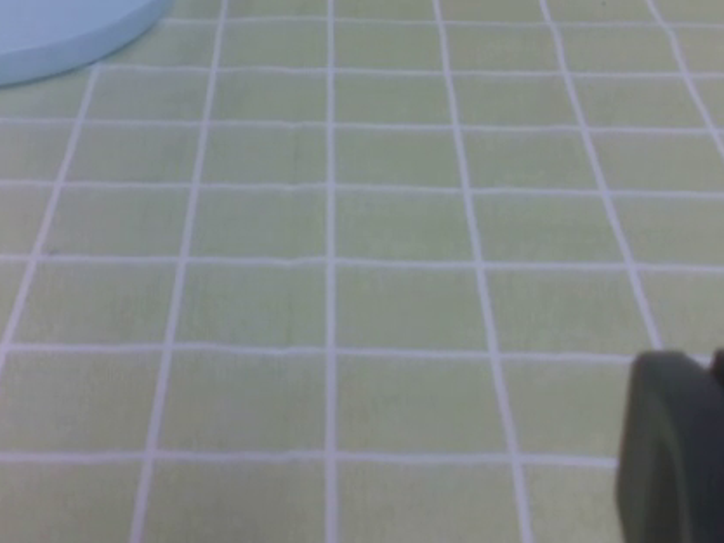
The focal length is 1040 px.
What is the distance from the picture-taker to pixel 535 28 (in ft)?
1.445

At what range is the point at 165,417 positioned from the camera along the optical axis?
27.6cm

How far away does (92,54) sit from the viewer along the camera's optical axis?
0.393 metres

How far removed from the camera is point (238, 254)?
32.5cm

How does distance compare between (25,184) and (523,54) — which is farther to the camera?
(523,54)

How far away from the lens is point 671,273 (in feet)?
1.096

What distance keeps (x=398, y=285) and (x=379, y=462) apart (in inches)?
2.63

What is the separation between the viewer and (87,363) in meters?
0.288

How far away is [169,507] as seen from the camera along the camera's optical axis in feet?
0.842

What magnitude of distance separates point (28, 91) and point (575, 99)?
20.7 centimetres

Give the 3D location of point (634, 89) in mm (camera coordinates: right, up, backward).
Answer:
(105, 71, -411)

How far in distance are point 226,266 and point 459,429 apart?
0.089 metres

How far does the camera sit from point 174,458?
0.875 ft

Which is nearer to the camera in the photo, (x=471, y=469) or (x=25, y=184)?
(x=471, y=469)

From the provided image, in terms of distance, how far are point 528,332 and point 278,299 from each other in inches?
2.92

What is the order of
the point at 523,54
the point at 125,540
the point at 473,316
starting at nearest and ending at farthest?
the point at 125,540 → the point at 473,316 → the point at 523,54

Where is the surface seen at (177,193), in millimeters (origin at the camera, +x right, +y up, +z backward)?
(-61, 26, -345)

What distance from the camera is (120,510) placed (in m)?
0.255

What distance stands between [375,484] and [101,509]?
0.223 ft

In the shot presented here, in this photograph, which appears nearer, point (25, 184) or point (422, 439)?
point (422, 439)

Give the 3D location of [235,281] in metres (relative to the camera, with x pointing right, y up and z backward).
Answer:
(-0.039, -0.003, -0.316)

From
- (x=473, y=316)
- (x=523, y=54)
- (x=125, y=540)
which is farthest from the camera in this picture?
(x=523, y=54)

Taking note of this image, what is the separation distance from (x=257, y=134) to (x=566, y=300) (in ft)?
0.414
